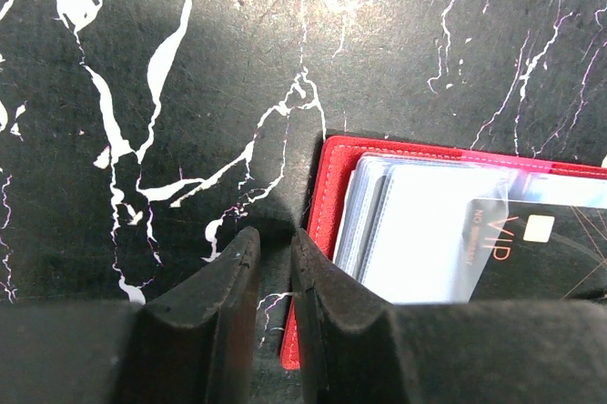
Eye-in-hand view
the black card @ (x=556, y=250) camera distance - 15.0 cm
